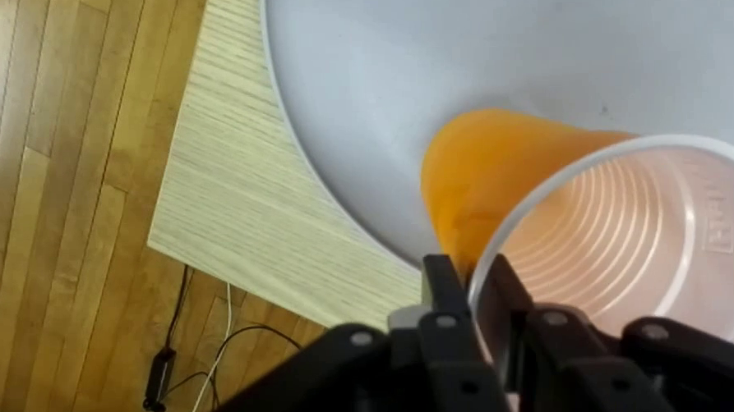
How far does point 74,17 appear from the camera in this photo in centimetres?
101.7

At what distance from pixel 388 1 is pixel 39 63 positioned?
99.4 centimetres

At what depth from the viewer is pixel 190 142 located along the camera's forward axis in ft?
0.973

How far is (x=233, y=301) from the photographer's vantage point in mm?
1093

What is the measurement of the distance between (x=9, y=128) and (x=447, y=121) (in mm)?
1087

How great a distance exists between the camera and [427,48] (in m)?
0.266

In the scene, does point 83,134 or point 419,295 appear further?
point 83,134

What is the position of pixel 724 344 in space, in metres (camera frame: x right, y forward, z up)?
(0.069, 0.117, -0.027)

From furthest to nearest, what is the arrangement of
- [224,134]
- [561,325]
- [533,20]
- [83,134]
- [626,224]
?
[83,134] → [224,134] → [533,20] → [626,224] → [561,325]

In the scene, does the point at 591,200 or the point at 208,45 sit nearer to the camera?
the point at 591,200

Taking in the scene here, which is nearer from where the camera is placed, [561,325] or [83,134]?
[561,325]

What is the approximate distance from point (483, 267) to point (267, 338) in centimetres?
99.9

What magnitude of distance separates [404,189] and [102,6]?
0.909 metres

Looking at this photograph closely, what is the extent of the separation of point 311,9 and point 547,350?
0.199 meters

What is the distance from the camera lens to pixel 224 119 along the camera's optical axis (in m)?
0.291

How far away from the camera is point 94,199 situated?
1.102 meters

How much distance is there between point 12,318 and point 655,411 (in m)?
1.392

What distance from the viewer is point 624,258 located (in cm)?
20.7

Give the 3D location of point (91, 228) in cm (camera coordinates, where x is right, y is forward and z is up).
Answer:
(-51.7, 112.1, -4.3)

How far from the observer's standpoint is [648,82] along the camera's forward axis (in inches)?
9.99

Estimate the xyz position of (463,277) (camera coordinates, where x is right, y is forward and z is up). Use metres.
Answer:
(0.026, 0.163, -0.020)

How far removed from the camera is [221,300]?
1102 millimetres

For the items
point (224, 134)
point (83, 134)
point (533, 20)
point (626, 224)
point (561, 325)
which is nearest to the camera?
point (561, 325)
